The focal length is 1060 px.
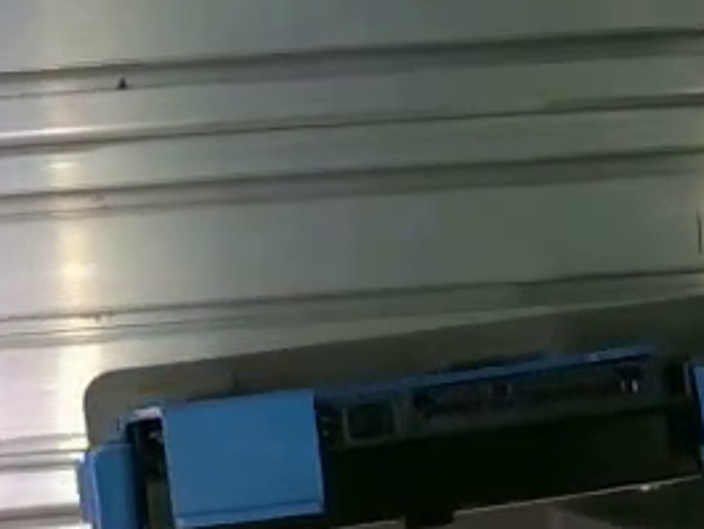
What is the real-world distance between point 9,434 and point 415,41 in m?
0.18

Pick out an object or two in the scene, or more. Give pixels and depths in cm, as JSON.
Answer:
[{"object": "disk", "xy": [431, 426], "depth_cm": 18.6}]

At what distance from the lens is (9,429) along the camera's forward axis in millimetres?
327

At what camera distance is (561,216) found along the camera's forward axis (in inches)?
14.02

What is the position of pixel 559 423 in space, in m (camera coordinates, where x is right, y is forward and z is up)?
(0.037, 0.188, -0.028)

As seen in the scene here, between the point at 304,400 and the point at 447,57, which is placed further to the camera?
the point at 447,57

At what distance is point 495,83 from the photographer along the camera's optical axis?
36.0 cm

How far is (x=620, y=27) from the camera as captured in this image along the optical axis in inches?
14.46

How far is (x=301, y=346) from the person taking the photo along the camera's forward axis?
337 mm

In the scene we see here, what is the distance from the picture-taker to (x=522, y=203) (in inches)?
13.99

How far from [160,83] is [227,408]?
195mm

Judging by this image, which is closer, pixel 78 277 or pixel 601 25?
pixel 78 277

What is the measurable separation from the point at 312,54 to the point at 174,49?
0.148 ft

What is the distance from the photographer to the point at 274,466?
0.579 feet

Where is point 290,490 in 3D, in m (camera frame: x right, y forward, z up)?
(-0.010, 0.176, -0.038)

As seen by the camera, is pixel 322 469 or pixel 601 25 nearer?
pixel 322 469

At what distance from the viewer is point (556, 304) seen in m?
0.35
